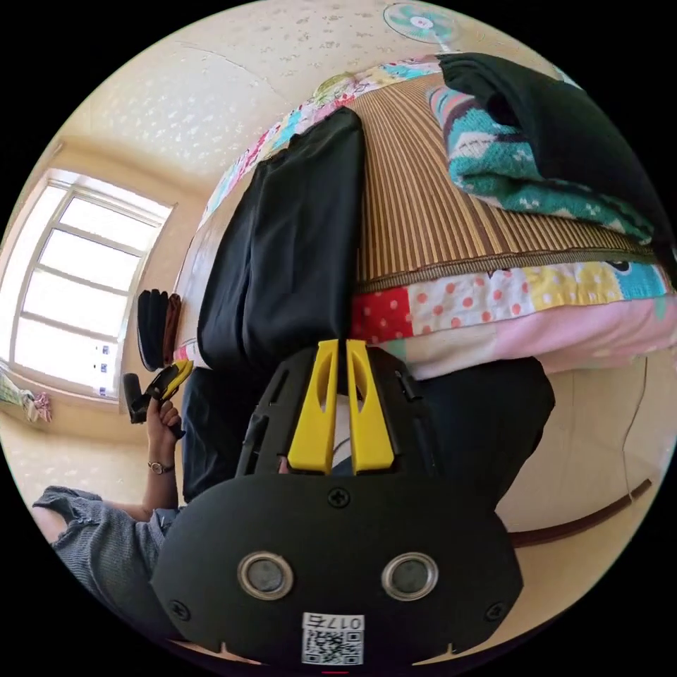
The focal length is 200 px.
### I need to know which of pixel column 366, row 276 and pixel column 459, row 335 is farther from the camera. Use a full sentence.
Between pixel column 459, row 335 and pixel column 366, row 276, the one that lies farther from the camera is pixel column 366, row 276.

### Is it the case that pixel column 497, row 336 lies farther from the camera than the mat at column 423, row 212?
no

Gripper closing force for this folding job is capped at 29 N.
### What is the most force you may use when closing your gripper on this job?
I may use at most 29 N of closing force.

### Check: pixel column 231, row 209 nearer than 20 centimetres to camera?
no

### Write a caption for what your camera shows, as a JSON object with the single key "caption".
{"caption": "A gripper with yellow fingers reaches toward black clothing laid out on a bed beside a bright window."}

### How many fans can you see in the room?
I can see one fan.

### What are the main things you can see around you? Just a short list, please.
Bed, folded clothes, striped mat, window, fan, person

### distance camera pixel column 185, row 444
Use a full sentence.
Seen from the camera, pixel column 185, row 444 lies at a depth of 38.8 centimetres.

